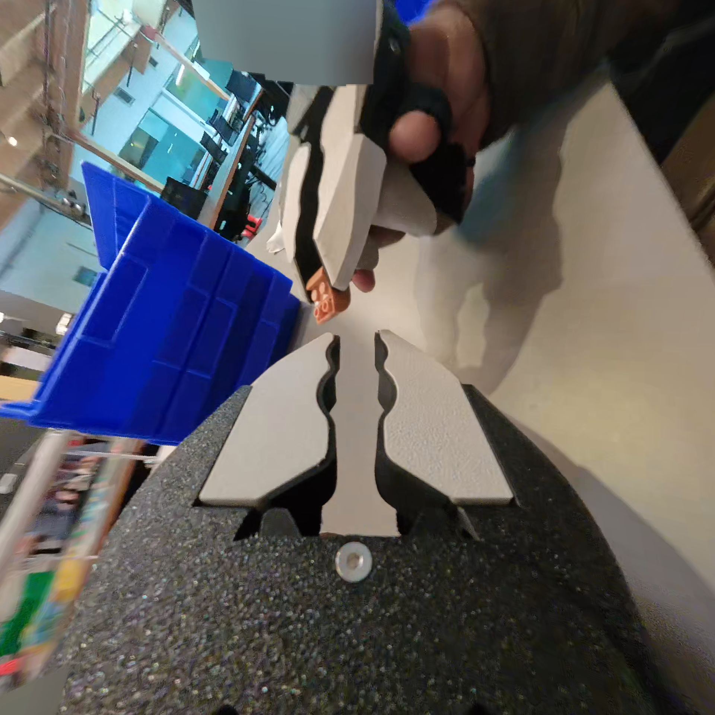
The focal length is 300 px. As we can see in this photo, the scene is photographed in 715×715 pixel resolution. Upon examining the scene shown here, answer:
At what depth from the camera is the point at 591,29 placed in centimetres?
16.0

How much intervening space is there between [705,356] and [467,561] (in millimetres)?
137

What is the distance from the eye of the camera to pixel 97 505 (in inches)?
58.09

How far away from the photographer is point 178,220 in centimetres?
28.2

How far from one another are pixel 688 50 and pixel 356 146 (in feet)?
0.712

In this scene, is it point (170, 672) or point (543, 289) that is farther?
point (543, 289)

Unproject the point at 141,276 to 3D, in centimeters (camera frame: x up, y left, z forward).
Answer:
(6.9, 18.5, 25.7)

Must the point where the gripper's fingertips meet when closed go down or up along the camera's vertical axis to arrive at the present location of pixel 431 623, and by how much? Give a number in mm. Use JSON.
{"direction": "down", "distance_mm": 48}

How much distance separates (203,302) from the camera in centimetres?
28.9

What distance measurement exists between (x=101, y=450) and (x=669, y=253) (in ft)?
8.113

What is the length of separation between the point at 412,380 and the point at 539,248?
0.469 ft

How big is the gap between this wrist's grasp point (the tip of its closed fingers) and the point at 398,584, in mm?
107

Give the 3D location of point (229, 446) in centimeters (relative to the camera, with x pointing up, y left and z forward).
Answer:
(-2.2, 3.2, 7.5)

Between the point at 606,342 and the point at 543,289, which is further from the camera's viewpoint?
the point at 543,289

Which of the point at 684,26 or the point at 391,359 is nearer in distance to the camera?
the point at 391,359

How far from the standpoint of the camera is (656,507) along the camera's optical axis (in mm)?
110

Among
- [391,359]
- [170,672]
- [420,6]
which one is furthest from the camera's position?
[420,6]

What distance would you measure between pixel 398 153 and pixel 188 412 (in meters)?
0.263

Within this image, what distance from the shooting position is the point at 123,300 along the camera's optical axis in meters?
0.248

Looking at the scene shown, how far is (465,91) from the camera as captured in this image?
15.2cm

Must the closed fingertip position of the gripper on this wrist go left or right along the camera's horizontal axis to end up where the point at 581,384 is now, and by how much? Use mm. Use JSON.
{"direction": "right", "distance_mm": 105}

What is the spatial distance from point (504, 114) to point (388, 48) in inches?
4.25

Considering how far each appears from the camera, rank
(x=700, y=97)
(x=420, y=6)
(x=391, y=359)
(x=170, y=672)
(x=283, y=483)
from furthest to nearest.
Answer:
(x=420, y=6) → (x=700, y=97) → (x=391, y=359) → (x=283, y=483) → (x=170, y=672)

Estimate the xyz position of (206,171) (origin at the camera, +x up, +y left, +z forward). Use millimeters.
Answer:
(2965, 2402, 4772)

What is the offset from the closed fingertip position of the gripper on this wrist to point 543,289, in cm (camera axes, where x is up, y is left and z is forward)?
(2.9, -10.5, 2.5)

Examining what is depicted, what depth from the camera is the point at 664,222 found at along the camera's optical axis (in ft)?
0.456

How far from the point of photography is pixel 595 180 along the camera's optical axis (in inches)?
6.65
